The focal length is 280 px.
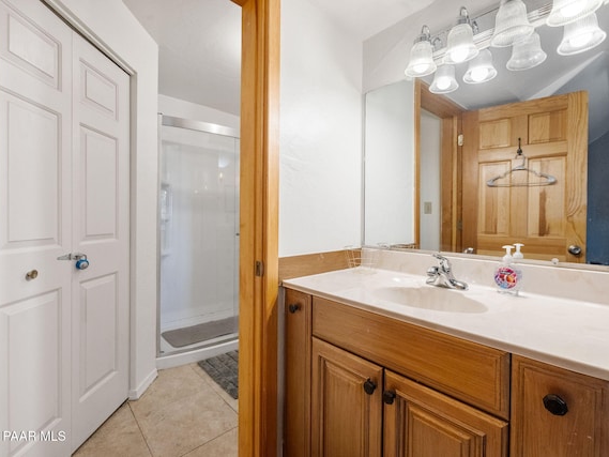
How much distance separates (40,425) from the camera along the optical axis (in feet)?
3.87

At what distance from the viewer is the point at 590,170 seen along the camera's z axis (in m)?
0.96

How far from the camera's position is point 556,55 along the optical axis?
1.03m

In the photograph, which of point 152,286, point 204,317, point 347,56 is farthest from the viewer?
point 204,317

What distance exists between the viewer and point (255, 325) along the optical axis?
1111 mm

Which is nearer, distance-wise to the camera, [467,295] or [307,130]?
[467,295]

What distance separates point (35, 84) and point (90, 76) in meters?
0.33

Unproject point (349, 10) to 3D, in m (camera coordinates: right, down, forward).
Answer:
(0.21, -1.04, 1.36)

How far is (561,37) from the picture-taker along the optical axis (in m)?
1.02

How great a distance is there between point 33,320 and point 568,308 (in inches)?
75.5

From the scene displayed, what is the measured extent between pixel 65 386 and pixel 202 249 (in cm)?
161

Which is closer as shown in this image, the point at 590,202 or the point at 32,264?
the point at 590,202

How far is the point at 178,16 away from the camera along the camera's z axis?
5.46 feet

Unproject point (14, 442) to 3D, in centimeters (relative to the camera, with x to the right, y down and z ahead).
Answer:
(-111, 82, 108)

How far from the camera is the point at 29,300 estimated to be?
1127mm

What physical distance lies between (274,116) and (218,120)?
91.1 inches

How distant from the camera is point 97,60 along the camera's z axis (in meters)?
1.44

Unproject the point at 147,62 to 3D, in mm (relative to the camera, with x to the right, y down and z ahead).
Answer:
(-1005, -1058, 1808)

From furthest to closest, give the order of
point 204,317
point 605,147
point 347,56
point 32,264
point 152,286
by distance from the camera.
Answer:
point 204,317 → point 152,286 → point 347,56 → point 32,264 → point 605,147

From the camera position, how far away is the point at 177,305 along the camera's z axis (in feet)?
8.62

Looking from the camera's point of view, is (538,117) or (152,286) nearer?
(538,117)

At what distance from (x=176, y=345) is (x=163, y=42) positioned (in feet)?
7.36

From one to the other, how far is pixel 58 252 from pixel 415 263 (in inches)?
63.6
